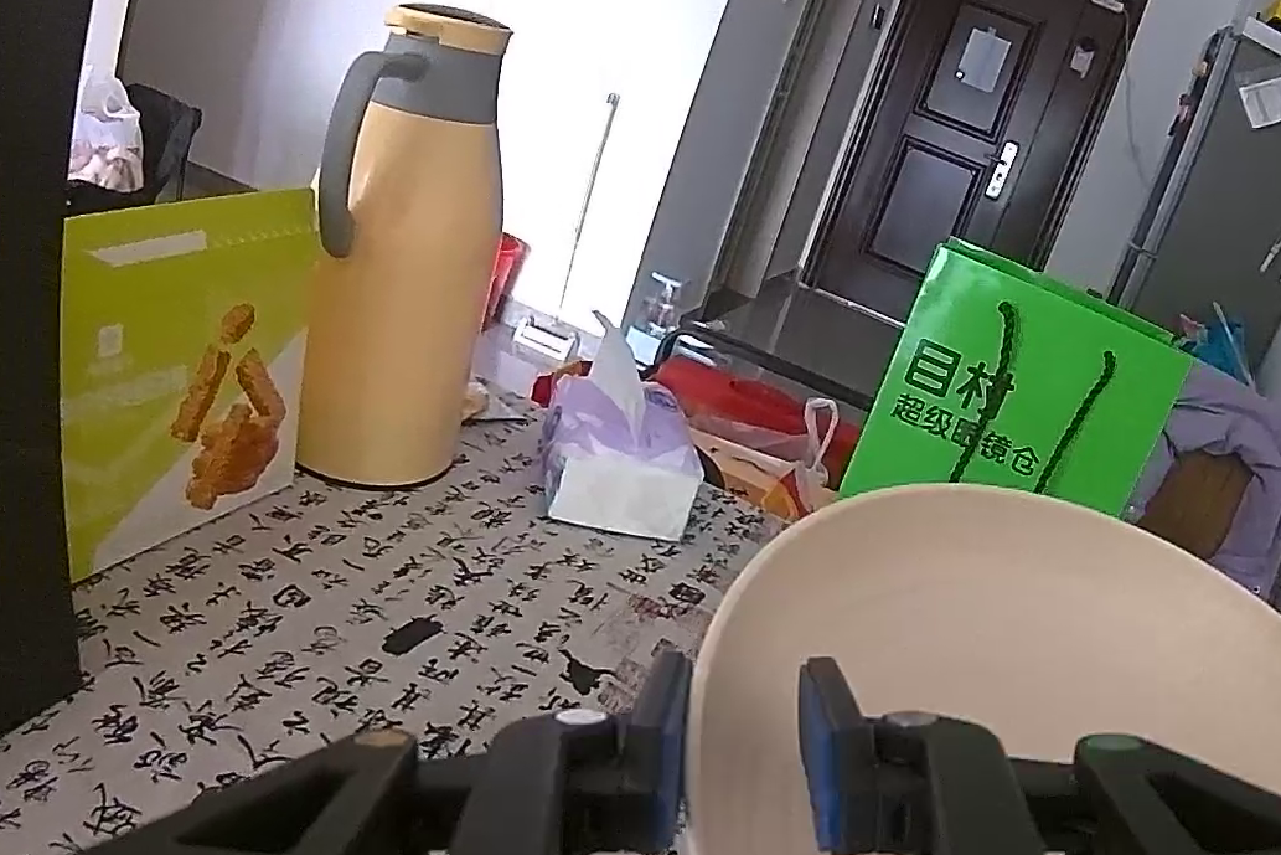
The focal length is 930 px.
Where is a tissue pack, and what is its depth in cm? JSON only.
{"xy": [625, 468], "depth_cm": 66.1}
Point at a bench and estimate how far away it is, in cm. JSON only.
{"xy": [290, 604], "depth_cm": 48.4}
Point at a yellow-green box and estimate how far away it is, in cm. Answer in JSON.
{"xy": [179, 356], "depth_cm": 44.2}
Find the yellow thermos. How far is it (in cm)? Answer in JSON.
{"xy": [408, 269], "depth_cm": 56.2}
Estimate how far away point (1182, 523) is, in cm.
120.6
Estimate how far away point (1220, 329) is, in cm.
270.7
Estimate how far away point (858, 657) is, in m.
0.20
